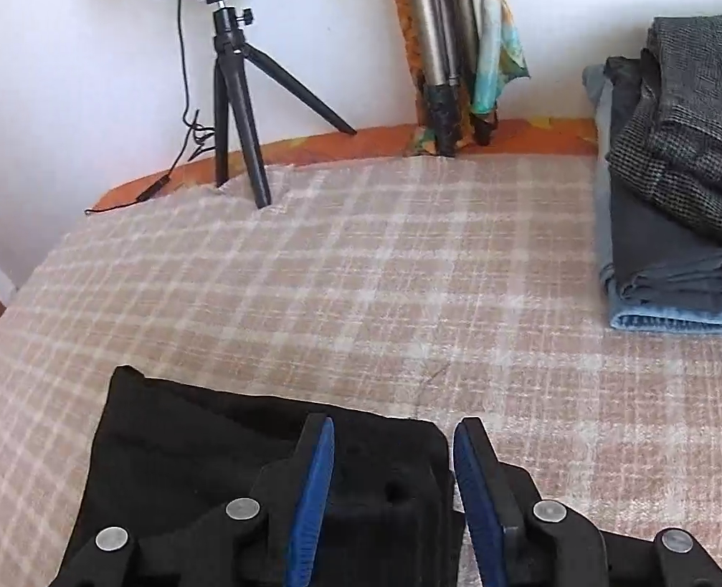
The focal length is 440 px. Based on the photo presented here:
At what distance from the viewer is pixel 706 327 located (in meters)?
0.190

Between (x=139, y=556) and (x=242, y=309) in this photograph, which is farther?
(x=242, y=309)

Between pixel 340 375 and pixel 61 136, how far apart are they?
2.519ft

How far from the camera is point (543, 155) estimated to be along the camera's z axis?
13.66 inches

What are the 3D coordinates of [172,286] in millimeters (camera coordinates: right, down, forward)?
(-171, -7, 375)

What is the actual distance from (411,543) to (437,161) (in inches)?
12.01

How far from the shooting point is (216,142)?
0.435 metres

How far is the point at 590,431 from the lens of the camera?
0.184m

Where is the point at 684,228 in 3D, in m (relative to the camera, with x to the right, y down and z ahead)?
(0.172, -0.037, 0.188)

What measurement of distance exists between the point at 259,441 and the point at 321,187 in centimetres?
25.2

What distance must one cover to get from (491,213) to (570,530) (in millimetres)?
272

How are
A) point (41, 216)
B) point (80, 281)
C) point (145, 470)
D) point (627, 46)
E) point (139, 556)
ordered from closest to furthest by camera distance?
point (139, 556)
point (145, 470)
point (627, 46)
point (80, 281)
point (41, 216)

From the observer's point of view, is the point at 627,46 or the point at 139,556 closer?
the point at 139,556

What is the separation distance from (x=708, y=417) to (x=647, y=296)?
7.2cm

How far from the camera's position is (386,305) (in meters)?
0.281

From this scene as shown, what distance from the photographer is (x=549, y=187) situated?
0.313m

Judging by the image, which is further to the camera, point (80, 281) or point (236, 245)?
point (80, 281)

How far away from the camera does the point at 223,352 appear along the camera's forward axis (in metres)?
0.297

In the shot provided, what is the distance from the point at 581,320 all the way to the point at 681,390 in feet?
0.233

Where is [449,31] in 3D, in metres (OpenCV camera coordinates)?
(0.069, -0.213, 0.308)

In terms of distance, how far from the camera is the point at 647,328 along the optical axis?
20.7 centimetres

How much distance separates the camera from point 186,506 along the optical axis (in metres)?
0.213

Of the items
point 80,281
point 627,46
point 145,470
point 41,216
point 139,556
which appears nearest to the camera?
point 139,556
